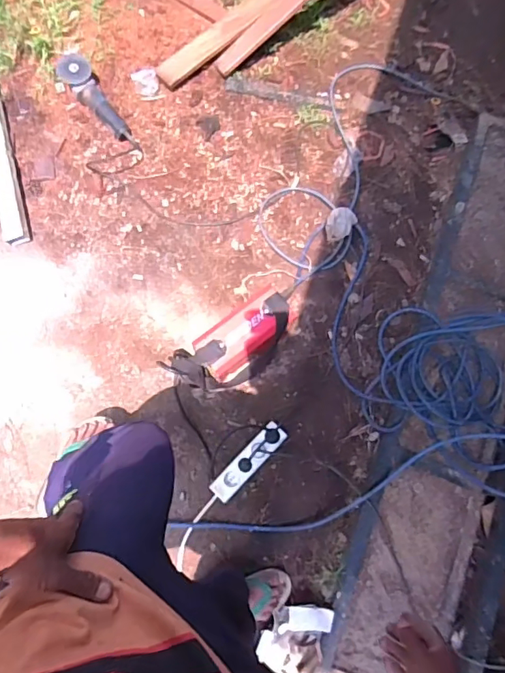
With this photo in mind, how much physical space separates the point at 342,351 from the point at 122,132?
0.91 m

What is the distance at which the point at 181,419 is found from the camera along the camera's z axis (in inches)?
52.45

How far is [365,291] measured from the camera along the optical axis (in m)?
1.47

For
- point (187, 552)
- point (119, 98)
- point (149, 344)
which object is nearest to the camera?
point (187, 552)

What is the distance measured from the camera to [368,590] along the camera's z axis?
48.72 inches

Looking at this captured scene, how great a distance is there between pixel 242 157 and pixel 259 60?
13.30 inches

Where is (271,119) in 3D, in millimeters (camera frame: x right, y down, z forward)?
(58, -680, 1568)

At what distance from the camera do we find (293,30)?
64.21 inches

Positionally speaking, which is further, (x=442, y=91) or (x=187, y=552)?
(x=442, y=91)

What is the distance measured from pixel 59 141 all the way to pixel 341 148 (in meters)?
0.86

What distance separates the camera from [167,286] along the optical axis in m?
1.42

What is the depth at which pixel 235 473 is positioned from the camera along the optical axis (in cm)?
130.6

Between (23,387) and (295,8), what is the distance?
4.546 feet

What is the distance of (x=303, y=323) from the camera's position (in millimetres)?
1432

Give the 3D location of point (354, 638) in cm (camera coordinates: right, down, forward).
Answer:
(24.4, 72.0, 119.8)

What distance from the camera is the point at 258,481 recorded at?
1326 millimetres

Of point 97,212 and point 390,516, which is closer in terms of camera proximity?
point 390,516

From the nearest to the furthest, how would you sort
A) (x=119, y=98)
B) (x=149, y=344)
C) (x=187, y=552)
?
(x=187, y=552) → (x=149, y=344) → (x=119, y=98)

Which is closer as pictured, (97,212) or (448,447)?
(448,447)

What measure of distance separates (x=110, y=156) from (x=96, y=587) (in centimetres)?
130.2

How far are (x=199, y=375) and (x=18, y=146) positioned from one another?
89.3cm

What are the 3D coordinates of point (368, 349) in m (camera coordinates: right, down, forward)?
(0.330, 0.038, 1.426)

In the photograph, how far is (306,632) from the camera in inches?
46.36
